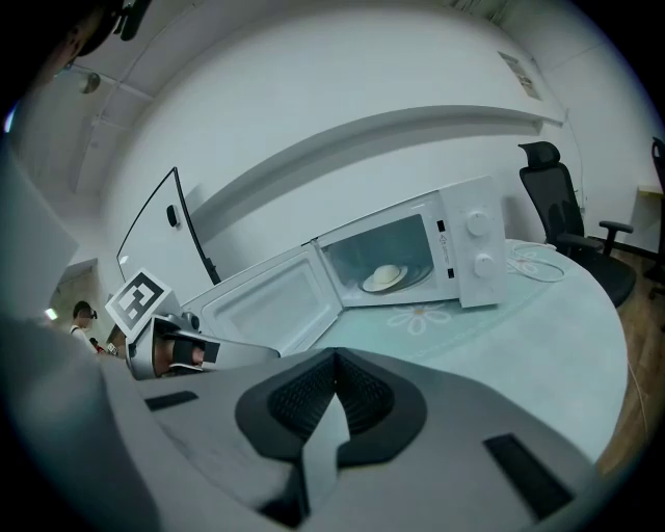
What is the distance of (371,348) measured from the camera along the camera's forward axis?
31.4 cm

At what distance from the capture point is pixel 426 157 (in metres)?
0.683

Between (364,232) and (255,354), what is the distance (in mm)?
317

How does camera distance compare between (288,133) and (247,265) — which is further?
(247,265)

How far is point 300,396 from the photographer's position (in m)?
0.068

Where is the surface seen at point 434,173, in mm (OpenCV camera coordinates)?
(553, -520, 699)

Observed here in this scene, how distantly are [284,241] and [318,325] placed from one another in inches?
23.28

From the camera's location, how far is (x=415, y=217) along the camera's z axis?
0.309 m

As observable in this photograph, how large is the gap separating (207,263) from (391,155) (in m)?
1.110

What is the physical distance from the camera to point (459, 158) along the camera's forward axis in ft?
2.153

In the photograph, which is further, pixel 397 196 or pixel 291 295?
pixel 397 196

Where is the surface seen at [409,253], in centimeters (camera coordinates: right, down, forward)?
(28.2, -5.4, 54.9)

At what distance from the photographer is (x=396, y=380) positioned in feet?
0.201

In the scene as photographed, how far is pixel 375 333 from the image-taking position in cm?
35.6

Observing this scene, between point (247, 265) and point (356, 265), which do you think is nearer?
point (356, 265)

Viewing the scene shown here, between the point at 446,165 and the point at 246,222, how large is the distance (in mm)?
1208

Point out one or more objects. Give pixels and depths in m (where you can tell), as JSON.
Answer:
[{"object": "pale dish", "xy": [387, 275], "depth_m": 0.432}, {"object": "white microwave", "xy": [473, 256], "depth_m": 0.225}, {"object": "white cable", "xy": [535, 264]}]

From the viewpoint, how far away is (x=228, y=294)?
0.270 metres
